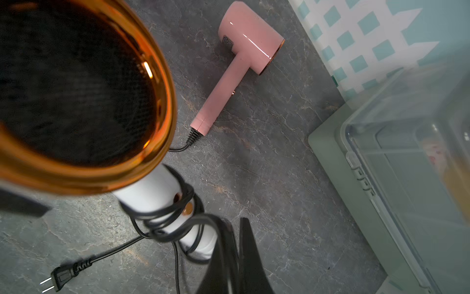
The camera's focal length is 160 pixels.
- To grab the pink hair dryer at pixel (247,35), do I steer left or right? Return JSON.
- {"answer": "right"}
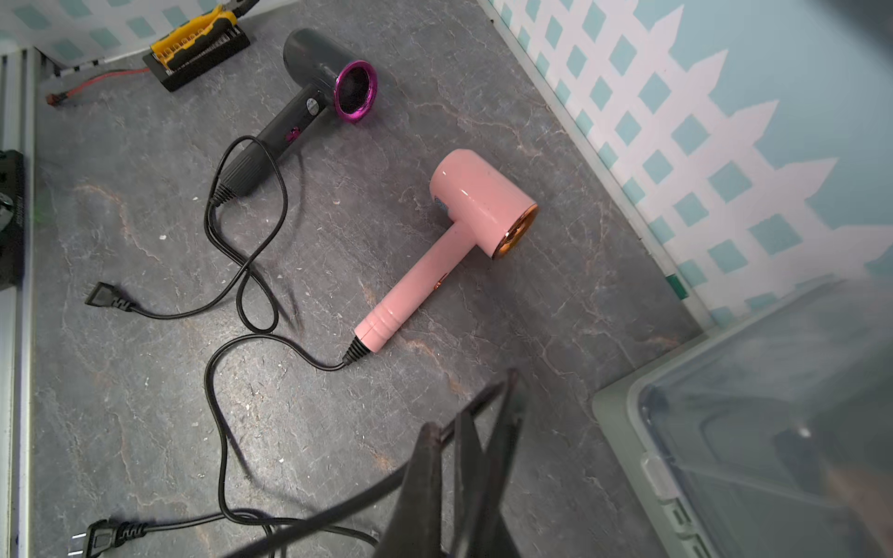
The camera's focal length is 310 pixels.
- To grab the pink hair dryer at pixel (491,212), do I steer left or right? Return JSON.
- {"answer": "right"}
